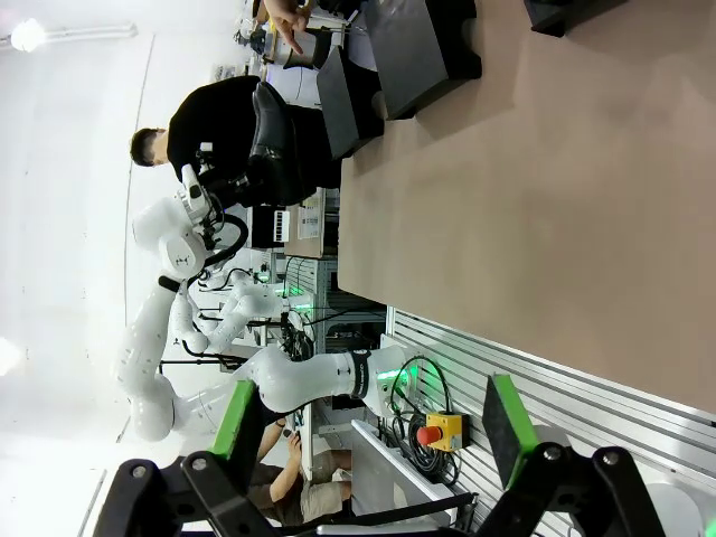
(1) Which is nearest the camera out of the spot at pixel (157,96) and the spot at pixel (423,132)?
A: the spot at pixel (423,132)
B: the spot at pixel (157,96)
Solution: A: the spot at pixel (423,132)
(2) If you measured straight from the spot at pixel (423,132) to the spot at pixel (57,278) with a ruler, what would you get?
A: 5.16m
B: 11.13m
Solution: A: 5.16m
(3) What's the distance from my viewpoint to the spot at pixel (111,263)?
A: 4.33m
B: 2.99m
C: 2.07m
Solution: A: 4.33m
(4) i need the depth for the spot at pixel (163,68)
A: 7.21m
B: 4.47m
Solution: B: 4.47m
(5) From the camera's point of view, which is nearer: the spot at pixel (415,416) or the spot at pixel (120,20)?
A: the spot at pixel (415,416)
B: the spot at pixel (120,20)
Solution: A: the spot at pixel (415,416)
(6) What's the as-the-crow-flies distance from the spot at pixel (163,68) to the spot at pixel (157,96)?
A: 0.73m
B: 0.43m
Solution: B: 0.43m
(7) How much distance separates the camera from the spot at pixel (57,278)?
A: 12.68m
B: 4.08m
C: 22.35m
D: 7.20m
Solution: B: 4.08m
